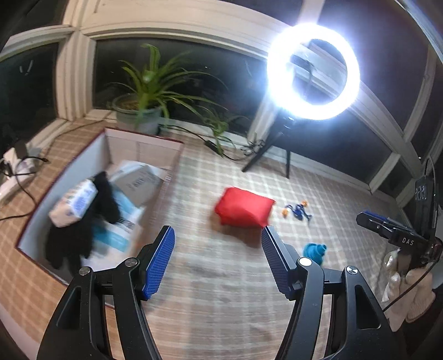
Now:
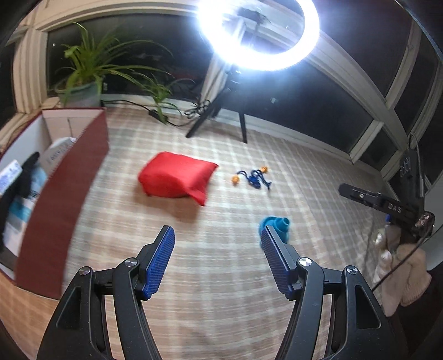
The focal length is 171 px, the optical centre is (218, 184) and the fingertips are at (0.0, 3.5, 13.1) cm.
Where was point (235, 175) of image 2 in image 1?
[284, 209]
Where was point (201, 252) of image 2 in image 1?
[267, 271]
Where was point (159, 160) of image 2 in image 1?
[232, 194]
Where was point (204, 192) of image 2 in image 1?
[266, 223]
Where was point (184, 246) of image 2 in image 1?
[253, 266]
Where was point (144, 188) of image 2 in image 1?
[221, 219]
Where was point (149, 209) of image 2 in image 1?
[225, 236]
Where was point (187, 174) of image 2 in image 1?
[257, 209]
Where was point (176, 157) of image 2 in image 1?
[244, 193]
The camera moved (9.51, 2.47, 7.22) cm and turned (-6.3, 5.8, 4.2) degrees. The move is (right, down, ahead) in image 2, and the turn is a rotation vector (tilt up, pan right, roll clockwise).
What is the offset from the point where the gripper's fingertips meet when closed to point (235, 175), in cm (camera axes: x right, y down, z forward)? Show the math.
Match in image 1: (284, 209)
Lens distortion: too large to triangulate
Depth by eye ~ 35.2 cm
Right of the camera = (x - centre x) * depth / focal length = (235 - 218) * 35.2 / 171 = 3.5 cm
Down from the camera = (y - centre y) * depth / focal length = (175 - 184) * 35.2 / 171 = -1.9 cm
Offset = (right, down, depth) - fingertips = (3.5, -1.9, 35.2) - (0.0, 3.5, 13.1) = (3.5, -5.4, 22.1) cm
Between the fingers? no
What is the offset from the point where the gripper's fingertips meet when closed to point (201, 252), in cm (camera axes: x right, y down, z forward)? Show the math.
Match in image 1: (267, 271)
Lens distortion: too large to triangulate
Depth by eye ~ 23.4 cm
Right of the camera ~ -2.4 cm
Down from the camera ~ 10.0 cm
Offset = (right, down, depth) - fingertips = (-2.4, 10.0, 23.4) - (0.0, 3.5, 13.1) = (-2.4, 6.5, 10.3) cm
Between the fingers? no
